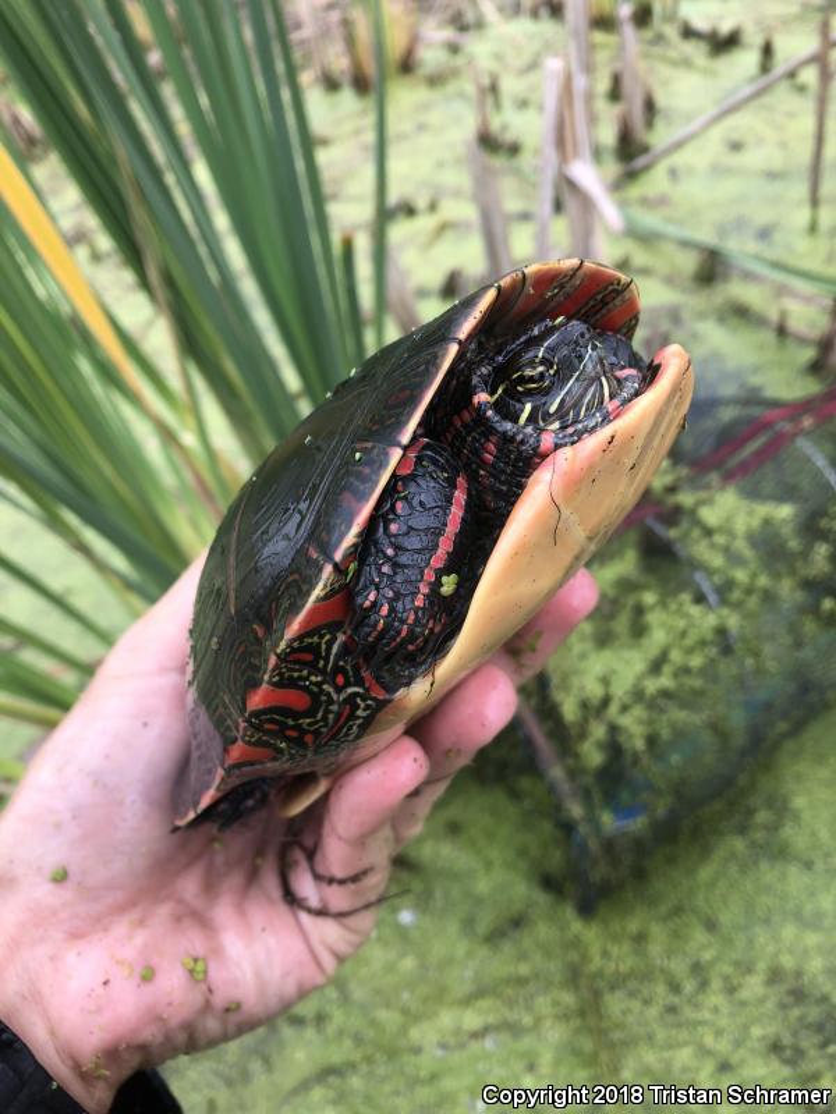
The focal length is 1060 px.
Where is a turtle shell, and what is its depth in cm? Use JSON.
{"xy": [336, 510], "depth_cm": 20.1}
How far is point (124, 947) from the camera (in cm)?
23.0
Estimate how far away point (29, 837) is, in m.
0.242
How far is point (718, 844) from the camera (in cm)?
29.3
